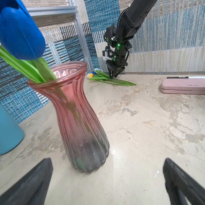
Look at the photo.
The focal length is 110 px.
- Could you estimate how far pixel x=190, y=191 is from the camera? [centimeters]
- I'd say 6.8 cm.
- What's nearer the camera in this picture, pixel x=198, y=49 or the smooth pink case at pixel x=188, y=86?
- It's the smooth pink case at pixel x=188, y=86.
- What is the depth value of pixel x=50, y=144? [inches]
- It's roughly 14.8 in from the lens.
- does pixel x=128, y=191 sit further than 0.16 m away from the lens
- yep
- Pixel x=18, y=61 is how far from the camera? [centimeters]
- Pixel x=18, y=61 sits about 16.0 cm away.
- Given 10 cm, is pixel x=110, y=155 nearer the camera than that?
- nope
